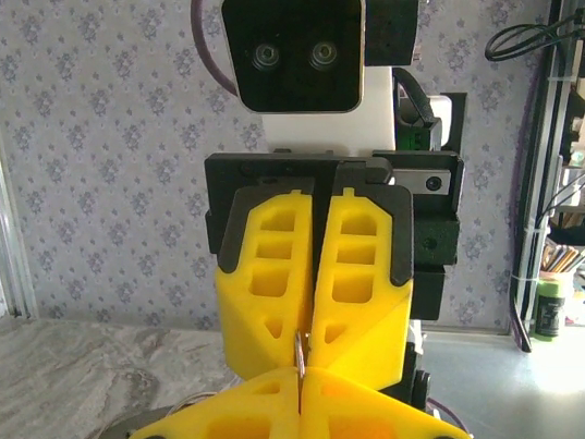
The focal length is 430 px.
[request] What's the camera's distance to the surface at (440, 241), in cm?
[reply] I'd estimate 17 cm.
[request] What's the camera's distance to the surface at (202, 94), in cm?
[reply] I'd estimate 78 cm.
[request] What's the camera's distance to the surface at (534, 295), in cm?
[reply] I'd estimate 74 cm.
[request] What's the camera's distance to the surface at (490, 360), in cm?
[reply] I'd estimate 70 cm.
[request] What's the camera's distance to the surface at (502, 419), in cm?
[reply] I'd estimate 57 cm.
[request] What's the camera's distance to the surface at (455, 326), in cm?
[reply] I'd estimate 81 cm.
